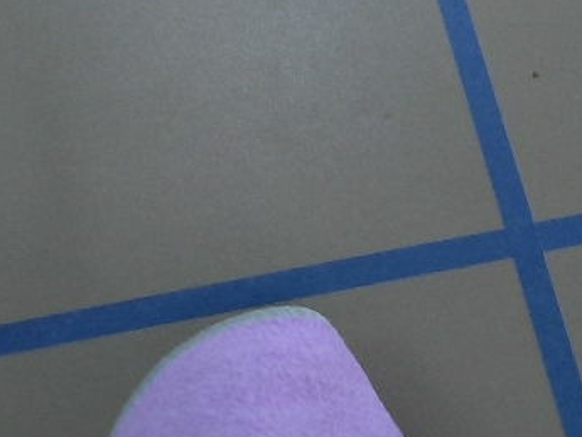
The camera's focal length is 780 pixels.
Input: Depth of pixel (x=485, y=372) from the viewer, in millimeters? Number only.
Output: 257
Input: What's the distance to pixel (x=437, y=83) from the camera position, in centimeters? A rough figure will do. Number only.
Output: 28
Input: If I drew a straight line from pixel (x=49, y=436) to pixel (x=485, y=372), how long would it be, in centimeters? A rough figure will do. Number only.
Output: 14
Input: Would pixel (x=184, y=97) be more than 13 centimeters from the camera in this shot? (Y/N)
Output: Y
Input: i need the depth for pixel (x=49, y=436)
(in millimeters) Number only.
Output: 241
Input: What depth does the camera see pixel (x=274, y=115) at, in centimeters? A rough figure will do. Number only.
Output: 27
